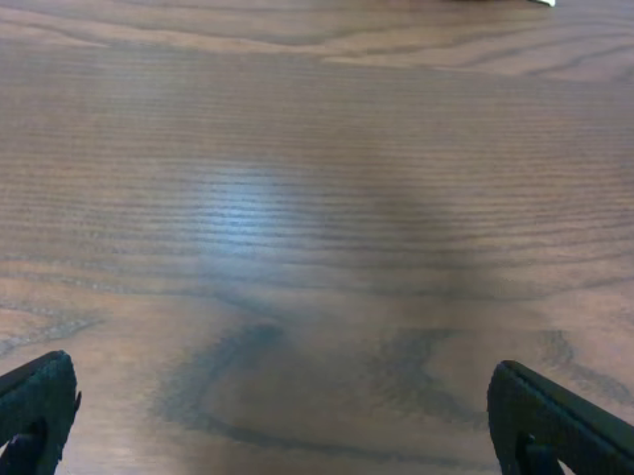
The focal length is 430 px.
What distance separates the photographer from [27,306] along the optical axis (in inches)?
6.87

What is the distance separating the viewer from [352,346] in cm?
19.0

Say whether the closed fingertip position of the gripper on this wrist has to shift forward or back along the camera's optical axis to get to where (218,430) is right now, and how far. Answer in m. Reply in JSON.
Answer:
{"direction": "forward", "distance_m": 0.070}

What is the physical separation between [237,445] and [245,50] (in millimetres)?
231

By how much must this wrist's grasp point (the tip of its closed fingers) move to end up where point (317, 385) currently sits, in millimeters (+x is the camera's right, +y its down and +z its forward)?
(9, 28, 85)

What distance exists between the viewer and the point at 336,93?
0.877 feet

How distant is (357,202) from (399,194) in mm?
25

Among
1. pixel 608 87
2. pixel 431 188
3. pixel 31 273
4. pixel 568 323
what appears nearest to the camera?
pixel 31 273

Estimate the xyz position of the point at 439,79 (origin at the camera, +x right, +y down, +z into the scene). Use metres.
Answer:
(0.079, -0.104, 0.288)

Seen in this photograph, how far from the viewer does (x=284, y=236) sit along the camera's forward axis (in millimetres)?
212

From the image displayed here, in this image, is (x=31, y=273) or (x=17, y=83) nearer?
(x=31, y=273)

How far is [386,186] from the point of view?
23.7 centimetres

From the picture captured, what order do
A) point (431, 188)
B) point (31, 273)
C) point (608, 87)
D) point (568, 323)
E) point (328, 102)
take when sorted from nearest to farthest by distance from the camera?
point (31, 273) < point (568, 323) < point (431, 188) < point (328, 102) < point (608, 87)

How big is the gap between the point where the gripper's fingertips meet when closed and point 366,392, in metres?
0.097

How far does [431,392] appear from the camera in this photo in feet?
0.610

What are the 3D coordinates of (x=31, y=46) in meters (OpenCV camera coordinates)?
(-0.178, -0.119, 0.249)

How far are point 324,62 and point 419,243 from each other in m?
0.139

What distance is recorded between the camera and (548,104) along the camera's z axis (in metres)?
0.291

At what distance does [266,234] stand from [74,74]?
0.515 ft

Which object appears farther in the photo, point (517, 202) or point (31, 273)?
point (517, 202)

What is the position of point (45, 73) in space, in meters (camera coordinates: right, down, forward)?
(-0.162, -0.098, 0.240)

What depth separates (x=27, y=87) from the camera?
0.764ft

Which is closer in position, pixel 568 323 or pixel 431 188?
pixel 568 323

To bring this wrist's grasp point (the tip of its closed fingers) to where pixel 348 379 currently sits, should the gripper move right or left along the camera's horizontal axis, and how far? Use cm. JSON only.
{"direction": "right", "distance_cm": 2.2}

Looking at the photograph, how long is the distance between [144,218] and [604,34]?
0.360 metres

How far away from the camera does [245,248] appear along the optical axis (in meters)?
0.205

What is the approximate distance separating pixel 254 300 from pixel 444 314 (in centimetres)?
8.9
